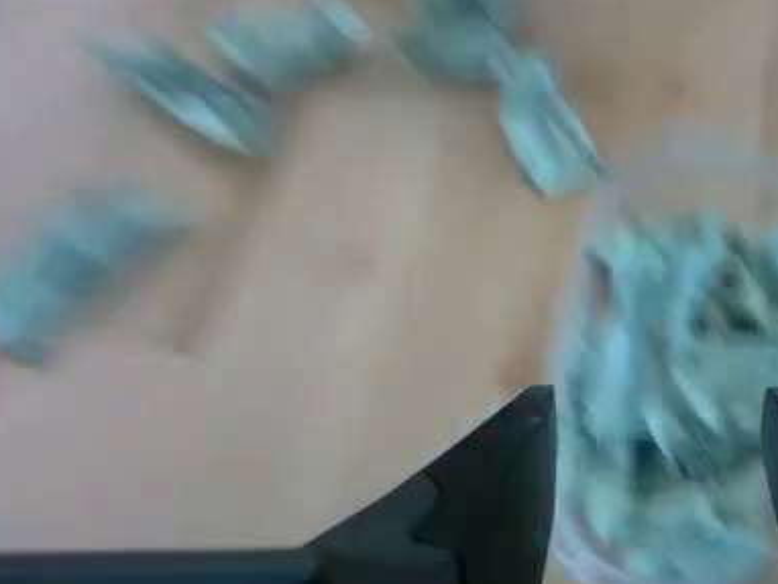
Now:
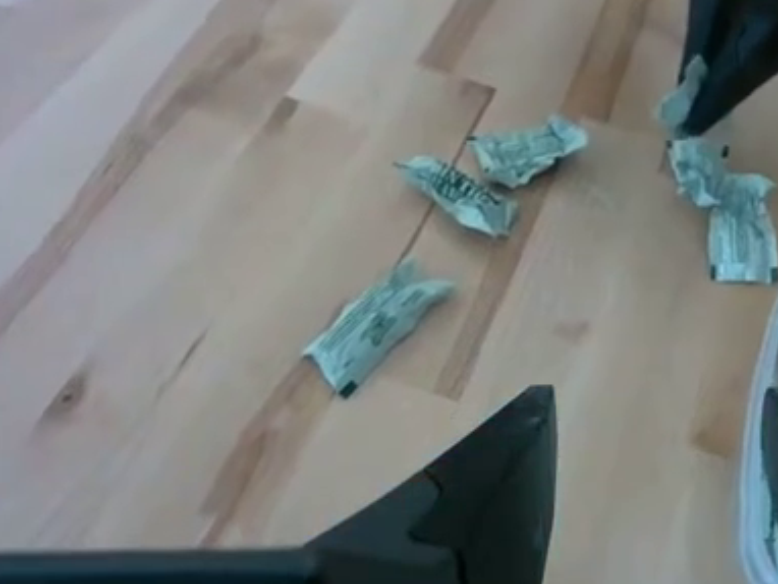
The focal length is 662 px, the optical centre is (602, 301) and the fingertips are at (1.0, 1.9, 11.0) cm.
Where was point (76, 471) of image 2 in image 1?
out of view
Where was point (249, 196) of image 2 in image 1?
out of view
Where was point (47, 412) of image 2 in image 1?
out of view
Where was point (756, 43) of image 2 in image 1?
out of view
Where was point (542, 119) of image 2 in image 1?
out of view
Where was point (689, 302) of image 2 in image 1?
[493, 218]
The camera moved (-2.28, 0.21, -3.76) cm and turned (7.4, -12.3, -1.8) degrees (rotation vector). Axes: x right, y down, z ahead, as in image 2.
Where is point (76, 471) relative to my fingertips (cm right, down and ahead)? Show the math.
Match in image 1: out of view, so can't triangulate
Estimated depth ≈ 21.7 cm
Right of the camera ≈ -17.5 cm
Down from the camera ≈ 5.7 cm
From the fingertips = (right, down, depth) - fingertips = (-17.5, 5.7, 21.7) - (1.0, 1.9, 11.0) = (-18.5, 3.8, 10.7) cm
Would the fingertips close on that exact spot? no
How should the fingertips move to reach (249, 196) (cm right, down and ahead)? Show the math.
Match in image 1: out of view, so can't triangulate
Estimated depth ≈ 27.5 cm
Right of the camera = (x - centre x) * depth / focal length = (249 - 602) * 27.5 / 662 = -14.7 cm
Down from the camera = (y - centre y) * depth / focal length = (196 - 301) * 27.5 / 662 = -4.4 cm
From the fingertips = (right, down, depth) - fingertips = (-14.7, -4.4, 27.5) - (1.0, 1.9, 11.0) = (-15.7, -6.3, 16.5) cm
Would the fingertips close on that exact spot? no
